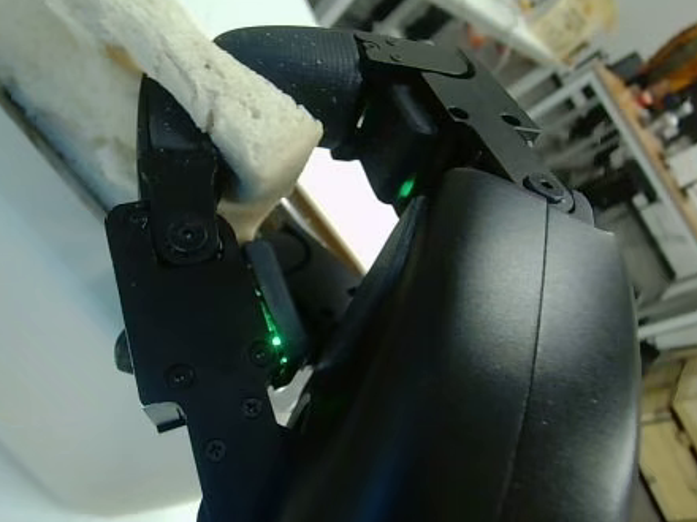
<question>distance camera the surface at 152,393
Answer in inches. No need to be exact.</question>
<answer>I'd say 3 in.</answer>
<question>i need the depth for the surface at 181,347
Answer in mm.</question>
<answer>The surface at 181,347 sits about 70 mm away.</answer>
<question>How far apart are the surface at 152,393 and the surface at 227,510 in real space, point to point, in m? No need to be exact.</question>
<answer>approx 0.02 m</answer>
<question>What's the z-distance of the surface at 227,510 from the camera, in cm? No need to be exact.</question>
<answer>6 cm or so.</answer>
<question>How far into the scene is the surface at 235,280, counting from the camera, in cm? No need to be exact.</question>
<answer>Close to 7 cm.</answer>
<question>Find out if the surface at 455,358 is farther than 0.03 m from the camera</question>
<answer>yes</answer>
